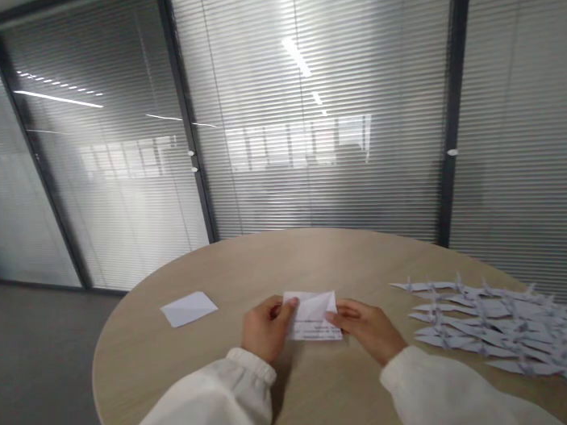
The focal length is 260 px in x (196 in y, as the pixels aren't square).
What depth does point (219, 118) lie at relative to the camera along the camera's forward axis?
1188 mm

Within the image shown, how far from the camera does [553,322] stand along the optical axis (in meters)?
0.44

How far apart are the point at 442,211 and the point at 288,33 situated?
1.15 m

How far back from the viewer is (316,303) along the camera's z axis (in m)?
0.42

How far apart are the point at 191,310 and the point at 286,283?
220 millimetres

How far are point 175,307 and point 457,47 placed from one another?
51.43 inches

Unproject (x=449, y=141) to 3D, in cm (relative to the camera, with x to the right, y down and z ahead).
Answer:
(63.6, -36.4, 101.2)

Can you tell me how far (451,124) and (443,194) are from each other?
1.185 feet

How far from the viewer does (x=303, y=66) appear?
103.8 cm

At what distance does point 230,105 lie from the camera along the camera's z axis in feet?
3.69

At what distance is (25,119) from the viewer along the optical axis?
1.44 m

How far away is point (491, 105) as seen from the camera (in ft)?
3.14

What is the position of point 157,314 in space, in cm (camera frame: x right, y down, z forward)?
(-24.6, 26.3, 50.3)

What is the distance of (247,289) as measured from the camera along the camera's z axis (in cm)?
59.5

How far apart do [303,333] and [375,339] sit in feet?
0.33

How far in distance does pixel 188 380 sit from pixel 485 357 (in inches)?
15.40

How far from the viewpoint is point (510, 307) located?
484 mm

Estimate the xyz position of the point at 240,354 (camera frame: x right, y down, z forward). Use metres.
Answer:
(-0.054, 0.232, 0.331)
